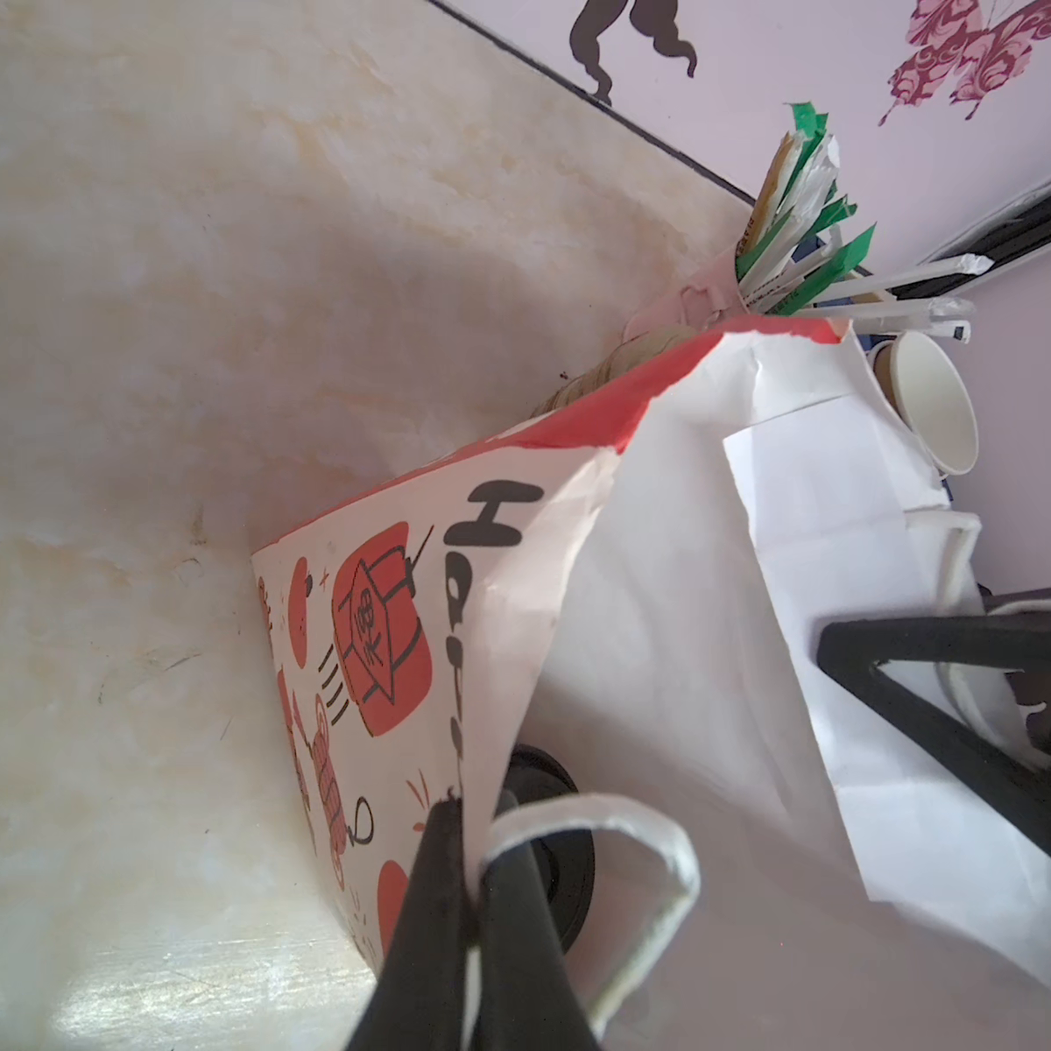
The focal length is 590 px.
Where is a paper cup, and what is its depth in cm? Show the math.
Location: (914, 370)
Edge pixels: (894, 339), (972, 467)
Size in pixels = √((972 - 894)² + (467 - 339)²) = 150 px
Physical size ≈ 8.8 cm
Distance from the camera = focal length × physical size / size in pixels = 590 × 8.8 / 150 = 34.6 cm
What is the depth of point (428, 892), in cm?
7.3
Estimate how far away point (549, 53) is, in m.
0.581
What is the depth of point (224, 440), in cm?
33.2
